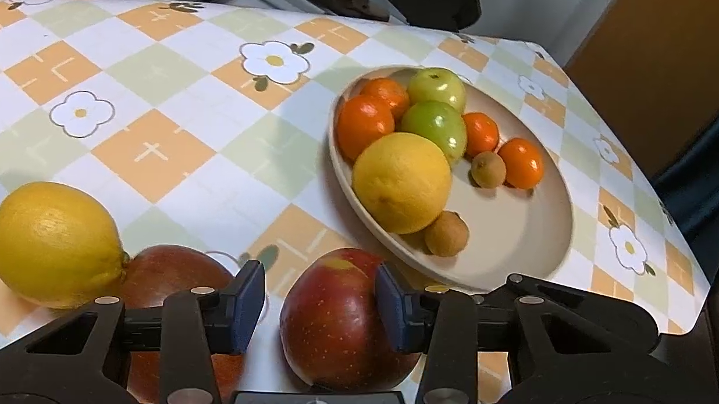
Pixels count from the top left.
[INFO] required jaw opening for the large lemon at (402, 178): 2.1 in.
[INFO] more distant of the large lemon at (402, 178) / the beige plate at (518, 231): The beige plate.
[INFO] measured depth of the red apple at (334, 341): 5.8 in.
